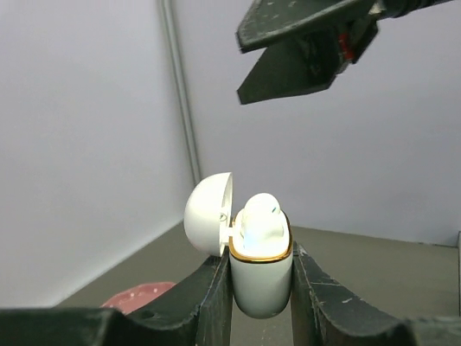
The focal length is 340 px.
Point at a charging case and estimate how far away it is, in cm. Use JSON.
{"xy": [261, 277], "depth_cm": 10.9}
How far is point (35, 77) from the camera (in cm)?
62.0
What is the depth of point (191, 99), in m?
0.958
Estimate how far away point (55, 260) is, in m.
0.693
